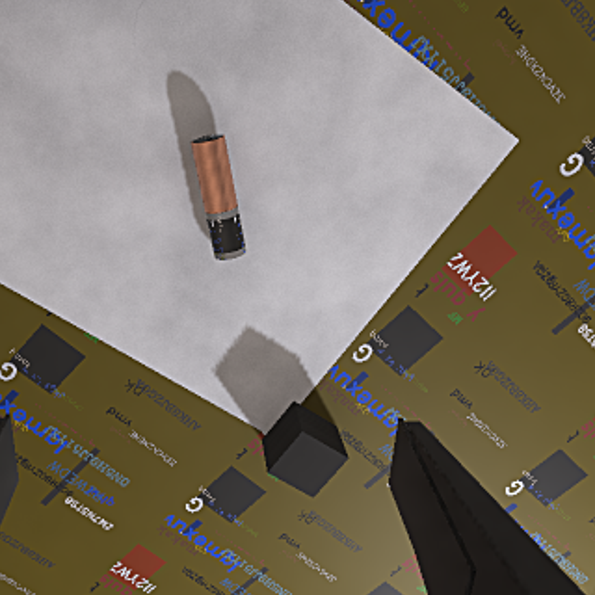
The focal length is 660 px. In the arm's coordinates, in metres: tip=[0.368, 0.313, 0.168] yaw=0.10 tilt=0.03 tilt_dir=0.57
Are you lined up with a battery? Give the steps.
Battery: at (218, 196)
Going straight down, the gripper lands at: (194, 173)
Offset right in the picture ~ 0.013 m
Offset up in the picture ~ -0.008 m
Picture right, in the arm's axes = (cos(yaw), sin(yaw)) = (cos(0.10), sin(0.10)) = (0.995, 0.100)
Picture up, in the arm's axes = (-sin(yaw), cos(yaw)) = (-0.100, 0.995)
Move = offset right * picture right + offset up * picture up = 0.013 * (0.995, 0.100) + (-0.008) * (-0.100, 0.995) = (0.014, -0.007) m
Target = tip + move = (0.368, 0.313) + (0.014, -0.007) = (0.382, 0.306) m
Length of the move = sqrt(0.014**2 + (-0.007)**2) = 0.016 m
Lined up (within 0.02 m)? 0.016 < 0.02, so yes
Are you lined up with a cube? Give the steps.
Cube: at (304, 450)
Going straight down, the gripper lands at: (194, 173)
Offset right in the picture ~ 0.066 m
Offset up in the picture ~ -0.157 m
Picture right, in the arm's axes = (cos(yaw), sin(yaw)) = (cos(0.10), sin(0.10)) = (0.995, 0.100)
Picture up, in the arm's axes = (-sin(yaw), cos(yaw)) = (-0.100, 0.995)
Move = offset right * picture right + offset up * picture up = 0.066 * (0.995, 0.100) + (-0.157) * (-0.100, 0.995) = (0.081, -0.150) m
Target = tip + move = (0.368, 0.313) + (0.081, -0.150) = (0.449, 0.163) m
Length of the move = sqrt(0.081**2 + (-0.150)**2) = 0.170 m
Lined up (within 0.02 m)? 0.170 >= 0.02, so no
